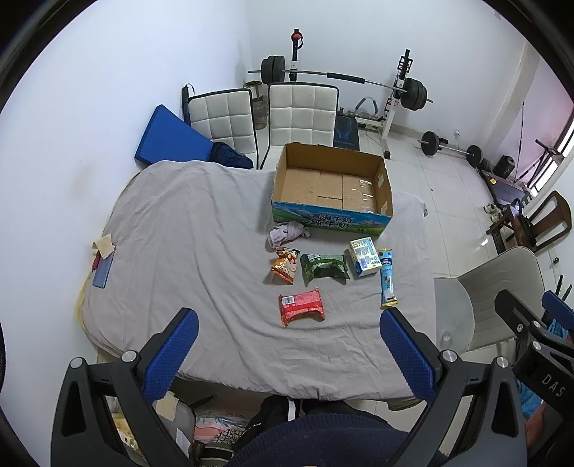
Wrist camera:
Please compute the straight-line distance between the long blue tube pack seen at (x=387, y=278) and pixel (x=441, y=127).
240.8 cm

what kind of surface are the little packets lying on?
they're on a table covered with a plain greyish cloth.

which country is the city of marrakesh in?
marrakesh is in morocco.

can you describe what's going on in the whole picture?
a wide-angle view looks down on a cloth-covered table with an open cardboard box and several small colourful packets on it. pale chairs sit around the table, and there's a barbell on a rack near the back wall. black gripper parts reach in from the lower corners.

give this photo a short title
packets on a covered table

